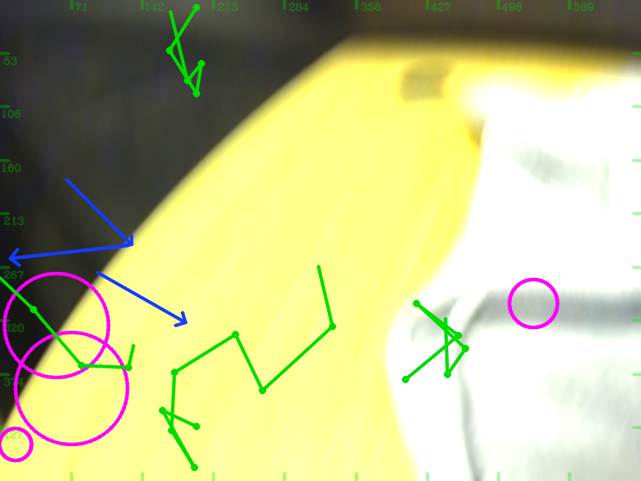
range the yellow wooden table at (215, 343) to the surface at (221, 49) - 0.457 m
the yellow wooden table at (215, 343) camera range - 0.251 m
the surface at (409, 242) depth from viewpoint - 0.276 m
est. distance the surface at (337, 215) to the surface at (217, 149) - 0.385 m
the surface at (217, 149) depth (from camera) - 0.648 m
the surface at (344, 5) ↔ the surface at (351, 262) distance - 0.405 m
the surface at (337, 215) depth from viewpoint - 0.313 m
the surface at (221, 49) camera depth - 0.571 m
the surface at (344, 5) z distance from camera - 0.526 m
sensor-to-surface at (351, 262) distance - 0.274 m
